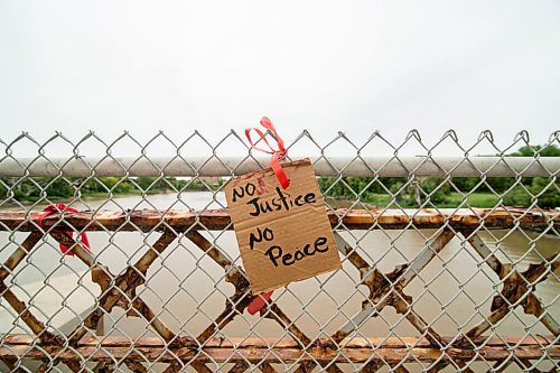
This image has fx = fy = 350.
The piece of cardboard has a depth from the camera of 69.9cm.
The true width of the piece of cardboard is 18.3cm.
